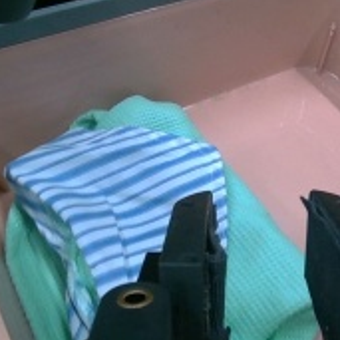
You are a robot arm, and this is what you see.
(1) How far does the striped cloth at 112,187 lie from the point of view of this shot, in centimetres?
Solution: approx. 22.7 centimetres
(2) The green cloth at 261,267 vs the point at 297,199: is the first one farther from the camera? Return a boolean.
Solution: false
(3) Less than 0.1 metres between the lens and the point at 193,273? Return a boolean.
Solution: true
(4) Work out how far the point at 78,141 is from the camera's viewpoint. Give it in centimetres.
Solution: approx. 24.0 centimetres
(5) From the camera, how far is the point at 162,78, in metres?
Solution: approx. 0.270 metres
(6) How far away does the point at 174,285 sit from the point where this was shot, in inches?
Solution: approx. 2.5 inches
